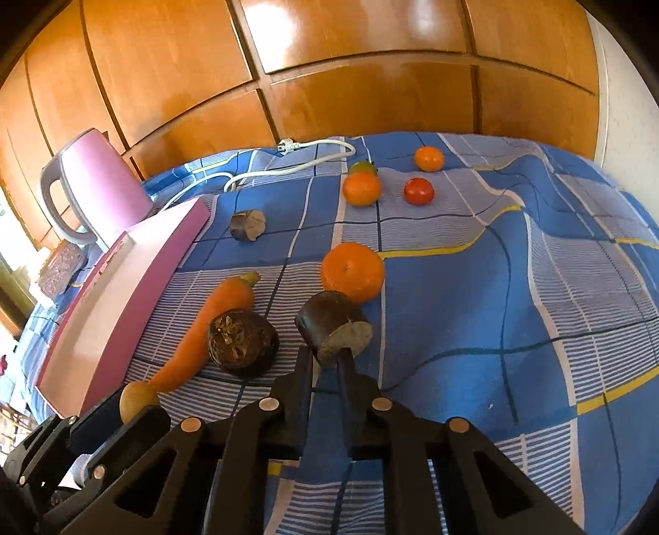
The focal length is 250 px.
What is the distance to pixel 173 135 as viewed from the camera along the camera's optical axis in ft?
1.332

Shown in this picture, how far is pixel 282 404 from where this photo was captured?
0.251ft

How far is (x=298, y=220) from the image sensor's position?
24.9 centimetres

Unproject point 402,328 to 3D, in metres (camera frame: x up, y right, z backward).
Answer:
(-0.025, 0.046, -0.143)

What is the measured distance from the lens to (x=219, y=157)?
437 mm

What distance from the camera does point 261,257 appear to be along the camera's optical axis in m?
0.224

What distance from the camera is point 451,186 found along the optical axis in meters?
0.241

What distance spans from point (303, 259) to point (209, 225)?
16.6 cm

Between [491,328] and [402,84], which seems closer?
[491,328]

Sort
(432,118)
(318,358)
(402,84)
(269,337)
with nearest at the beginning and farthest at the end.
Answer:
(318,358) → (269,337) → (402,84) → (432,118)

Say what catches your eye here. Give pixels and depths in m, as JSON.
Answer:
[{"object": "red tomato", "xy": [419, 191], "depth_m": 0.217}, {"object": "green fruit", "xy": [363, 166], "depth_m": 0.251}, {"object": "orange", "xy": [353, 271], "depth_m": 0.147}]

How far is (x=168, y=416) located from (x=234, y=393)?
0.045 m

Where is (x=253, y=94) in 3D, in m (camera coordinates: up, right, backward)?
(0.354, -0.131, -0.353)

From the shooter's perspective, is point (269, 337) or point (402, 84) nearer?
point (269, 337)

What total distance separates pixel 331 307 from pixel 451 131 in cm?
45.5

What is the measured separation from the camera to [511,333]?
117 mm

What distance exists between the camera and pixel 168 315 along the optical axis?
0.639 ft

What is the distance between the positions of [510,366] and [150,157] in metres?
0.711
